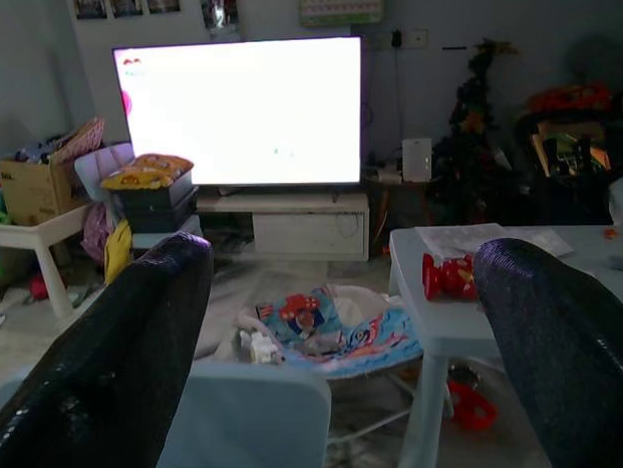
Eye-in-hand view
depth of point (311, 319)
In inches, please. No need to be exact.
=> approx. 52 inches
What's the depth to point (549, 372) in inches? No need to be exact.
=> approx. 3 inches
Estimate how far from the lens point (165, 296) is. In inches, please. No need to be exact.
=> approx. 3 inches
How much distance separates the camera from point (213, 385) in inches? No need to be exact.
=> approx. 17 inches
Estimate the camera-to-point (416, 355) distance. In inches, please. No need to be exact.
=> approx. 32 inches
